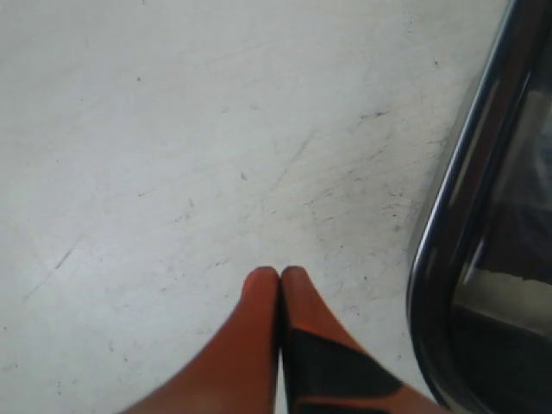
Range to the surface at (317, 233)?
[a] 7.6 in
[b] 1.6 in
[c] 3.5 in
a
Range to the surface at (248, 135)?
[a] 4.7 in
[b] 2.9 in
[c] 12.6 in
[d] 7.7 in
d
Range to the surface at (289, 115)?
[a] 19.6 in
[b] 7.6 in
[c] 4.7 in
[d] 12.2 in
b
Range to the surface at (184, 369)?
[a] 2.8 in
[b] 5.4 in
a
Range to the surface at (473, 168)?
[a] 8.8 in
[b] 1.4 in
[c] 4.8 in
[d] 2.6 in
c
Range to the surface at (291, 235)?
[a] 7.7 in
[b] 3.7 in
a
